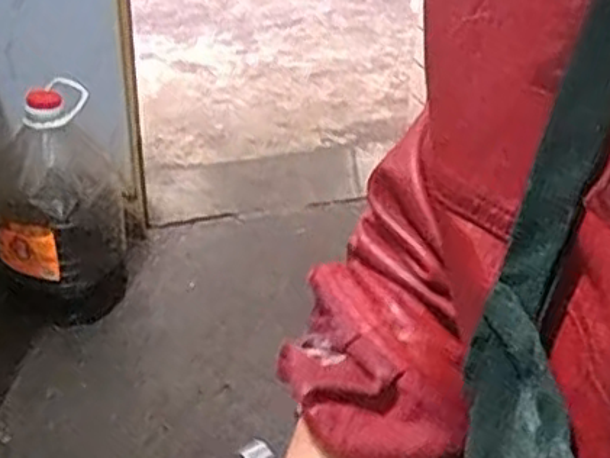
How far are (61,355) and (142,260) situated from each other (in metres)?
0.387

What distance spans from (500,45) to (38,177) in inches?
62.95

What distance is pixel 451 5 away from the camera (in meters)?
0.264

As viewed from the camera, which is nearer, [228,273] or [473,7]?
[473,7]

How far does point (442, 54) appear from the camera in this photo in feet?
0.882

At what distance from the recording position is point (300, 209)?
2.405 m

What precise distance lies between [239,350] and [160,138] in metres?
1.024

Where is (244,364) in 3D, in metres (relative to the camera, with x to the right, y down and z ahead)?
(-0.130, 0.289, 1.827)

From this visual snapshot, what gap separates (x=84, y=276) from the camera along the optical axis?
1.860 meters

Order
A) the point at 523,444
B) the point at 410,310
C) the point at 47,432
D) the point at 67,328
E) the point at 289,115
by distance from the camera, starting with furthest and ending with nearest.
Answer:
the point at 289,115
the point at 67,328
the point at 47,432
the point at 410,310
the point at 523,444

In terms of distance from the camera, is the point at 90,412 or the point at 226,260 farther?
the point at 226,260

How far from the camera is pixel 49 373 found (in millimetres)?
1775

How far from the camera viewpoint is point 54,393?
1739 millimetres

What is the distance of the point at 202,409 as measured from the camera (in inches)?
67.48

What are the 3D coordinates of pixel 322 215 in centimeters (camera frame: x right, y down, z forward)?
(4.9, -3.8, 239.8)

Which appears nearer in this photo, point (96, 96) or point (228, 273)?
point (96, 96)

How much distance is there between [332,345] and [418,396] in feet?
0.144

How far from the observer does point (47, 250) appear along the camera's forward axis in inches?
75.42

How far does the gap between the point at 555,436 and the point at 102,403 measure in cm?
161.0

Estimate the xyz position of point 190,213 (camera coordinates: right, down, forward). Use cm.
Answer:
(-30.8, -4.1, 230.9)

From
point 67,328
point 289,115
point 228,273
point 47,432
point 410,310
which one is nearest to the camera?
point 410,310

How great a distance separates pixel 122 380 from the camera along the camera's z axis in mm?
1770

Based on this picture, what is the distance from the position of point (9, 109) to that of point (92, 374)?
57.7 centimetres
